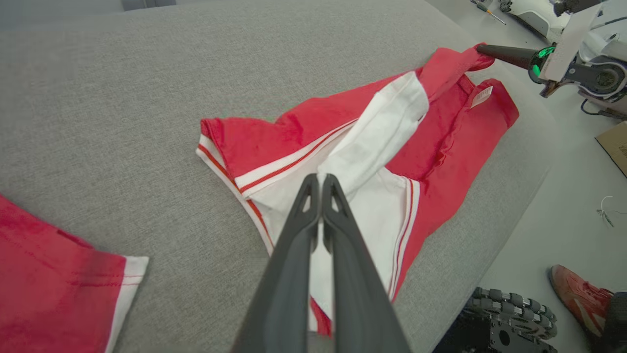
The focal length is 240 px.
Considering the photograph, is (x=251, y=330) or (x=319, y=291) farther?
(x=319, y=291)

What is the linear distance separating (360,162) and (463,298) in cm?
21.8

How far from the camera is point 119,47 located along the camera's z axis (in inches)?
9.29

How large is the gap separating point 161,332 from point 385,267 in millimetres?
164

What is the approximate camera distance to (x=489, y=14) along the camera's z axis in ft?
6.013

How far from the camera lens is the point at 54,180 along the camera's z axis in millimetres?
162

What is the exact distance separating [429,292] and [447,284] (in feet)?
0.091

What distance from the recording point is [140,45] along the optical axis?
0.244 meters

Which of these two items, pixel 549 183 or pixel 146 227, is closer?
pixel 146 227

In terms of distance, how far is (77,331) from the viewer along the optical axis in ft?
0.399

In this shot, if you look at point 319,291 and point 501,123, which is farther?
point 501,123

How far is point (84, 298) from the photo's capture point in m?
0.123

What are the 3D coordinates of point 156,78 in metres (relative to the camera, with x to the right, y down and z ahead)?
(-0.150, -0.088, 0.227)

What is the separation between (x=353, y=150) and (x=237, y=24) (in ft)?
0.918

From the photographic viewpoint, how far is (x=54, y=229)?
13.5cm

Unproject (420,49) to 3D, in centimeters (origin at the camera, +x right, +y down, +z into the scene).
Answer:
(18.6, -20.8, 40.7)

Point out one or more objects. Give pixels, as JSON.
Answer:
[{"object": "red shoe", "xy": [578, 299]}]

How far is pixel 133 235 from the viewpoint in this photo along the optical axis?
0.162 meters
